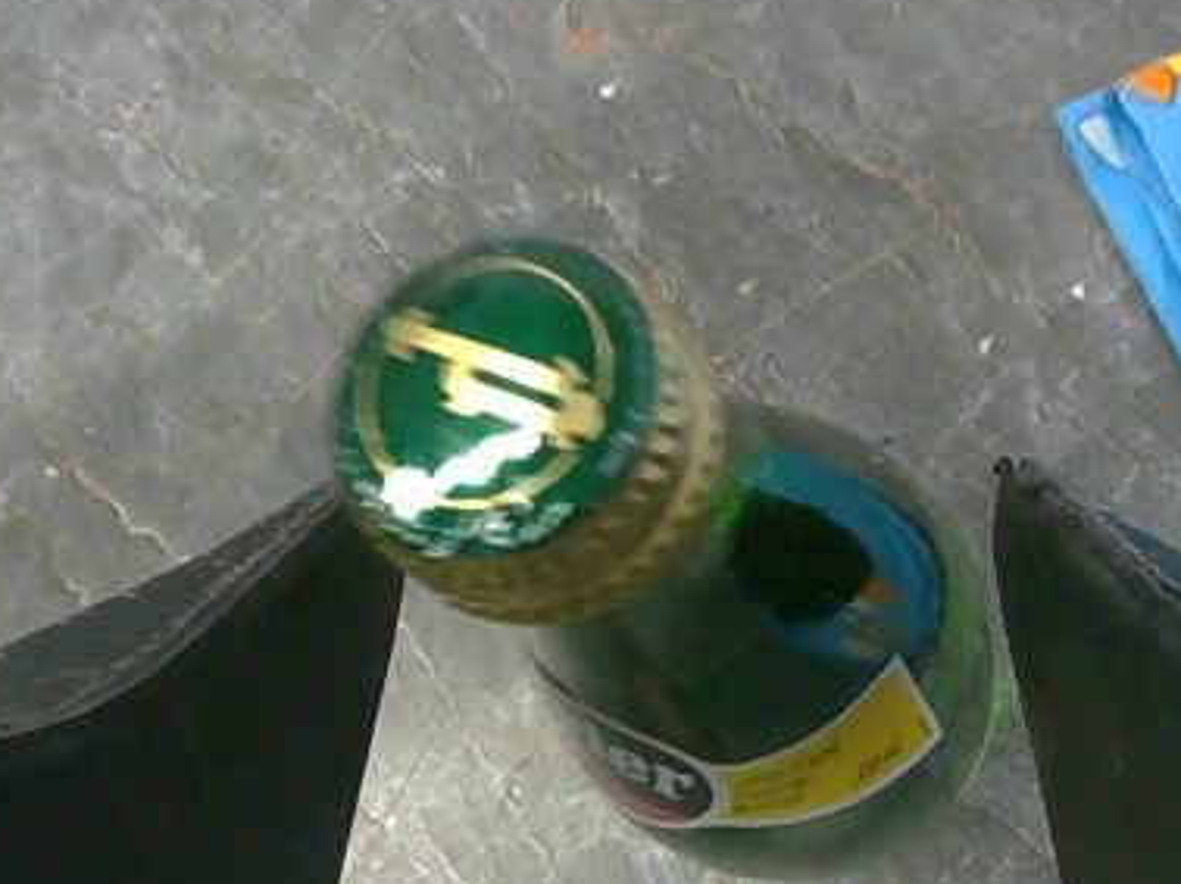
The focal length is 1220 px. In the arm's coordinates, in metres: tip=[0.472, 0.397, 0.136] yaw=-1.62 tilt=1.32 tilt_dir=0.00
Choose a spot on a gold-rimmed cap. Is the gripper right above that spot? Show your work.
Gold-rimmed cap: pixel (526, 423)
Going straight down, the gripper lands at: (693, 494)
Error right in the image ≈ 0.002 m
Error up in the image ≈ -0.017 m (measured parallel to the ground, though from here the point appears above the landing spot)
Image right, in the arm's axes = (cos(yaw), sin(yaw)) = (cos(-1.62), sin(-1.62)) = (-0.049, -0.999)
Image up, in the arm's axes = (-sin(yaw), cos(yaw)) = (0.999, -0.049)
Move = error right × image right + error up × image up = 0.002 × (-0.049, -0.999) + (-0.017) × (0.999, -0.049) = (-0.017, -0.001) m
Goal = tip + move = (0.472, 0.397) + (-0.017, -0.001) = (0.455, 0.396) m
Length of the move = √((-0.017)² + (-0.001)²) = 0.017 m
Lined up (within 0.02 m)? 0.017 < 0.02, so yes
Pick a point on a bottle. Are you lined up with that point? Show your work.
Bottle: pixel (757, 651)
Going straight down, the gripper lands at: (693, 494)
Error right in the image ≈ 0.009 m
Error up in the image ≈ -0.022 m
Image right, in the arm's axes = (cos(yaw), sin(yaw)) = (cos(-1.62), sin(-1.62)) = (-0.049, -0.999)
Image up, in the arm's axes = (-sin(yaw), cos(yaw)) = (0.999, -0.049)
Move = error right × image right + error up × image up = 0.009 × (-0.049, -0.999) + (-0.022) × (0.999, -0.049) = (-0.022, -0.008) m
Goal = tip + move = (0.472, 0.397) + (-0.022, -0.008) = (0.450, 0.389) m
Length of the move = √((-0.022)² + (-0.008)²) = 0.023 m
Lined up (within 0.02 m)? 0.023 ≥ 0.02, so no
